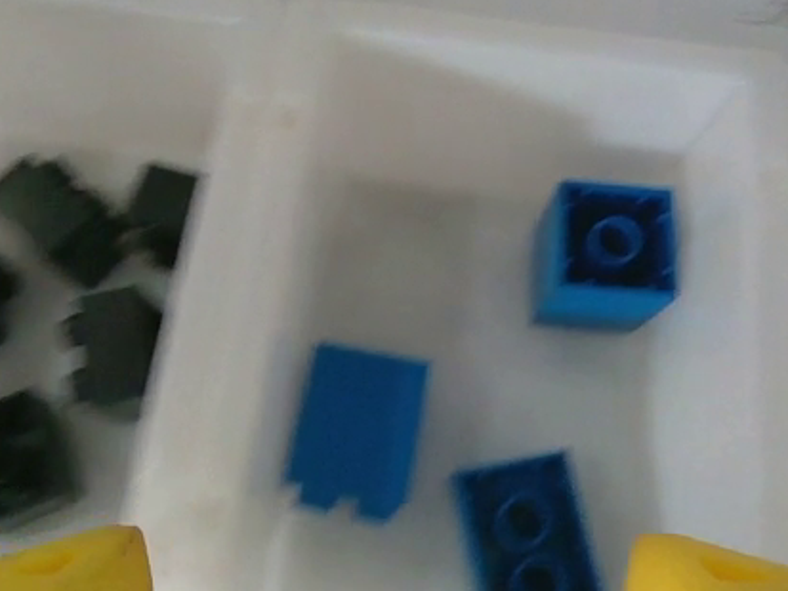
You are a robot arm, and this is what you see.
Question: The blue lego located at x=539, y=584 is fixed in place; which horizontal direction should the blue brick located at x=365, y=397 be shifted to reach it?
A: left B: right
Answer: B

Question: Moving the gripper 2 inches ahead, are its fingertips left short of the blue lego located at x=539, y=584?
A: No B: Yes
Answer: B

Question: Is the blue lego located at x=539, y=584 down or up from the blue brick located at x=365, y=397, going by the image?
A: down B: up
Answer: A

